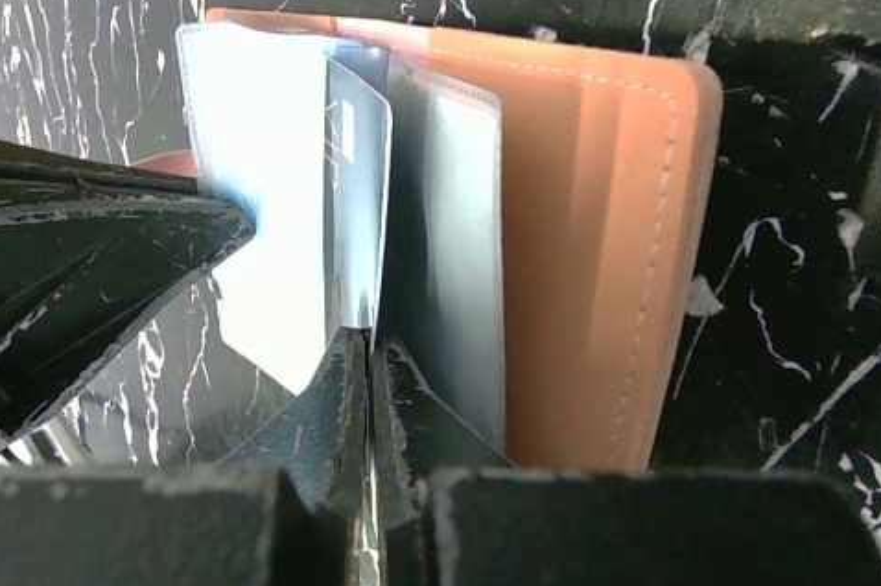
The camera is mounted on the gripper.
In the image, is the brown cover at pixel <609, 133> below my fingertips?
no

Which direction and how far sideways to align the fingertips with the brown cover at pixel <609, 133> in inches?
1.3 in right

